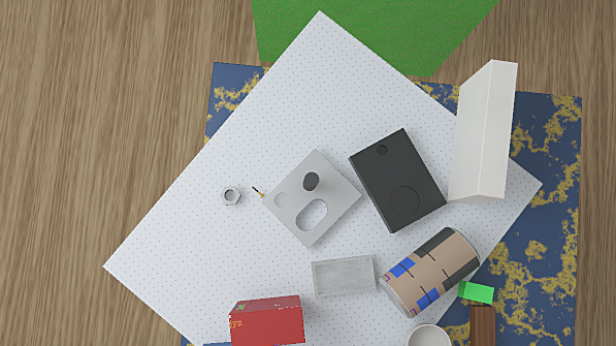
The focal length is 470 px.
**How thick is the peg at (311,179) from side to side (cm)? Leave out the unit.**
2

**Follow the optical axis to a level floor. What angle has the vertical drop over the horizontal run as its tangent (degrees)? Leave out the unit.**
82

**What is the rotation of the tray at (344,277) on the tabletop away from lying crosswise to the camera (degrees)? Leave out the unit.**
7

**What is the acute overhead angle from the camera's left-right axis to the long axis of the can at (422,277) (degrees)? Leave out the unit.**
37

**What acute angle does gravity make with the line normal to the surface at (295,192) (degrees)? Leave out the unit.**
0

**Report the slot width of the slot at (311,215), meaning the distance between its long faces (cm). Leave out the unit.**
3

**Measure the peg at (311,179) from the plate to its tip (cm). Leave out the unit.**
6

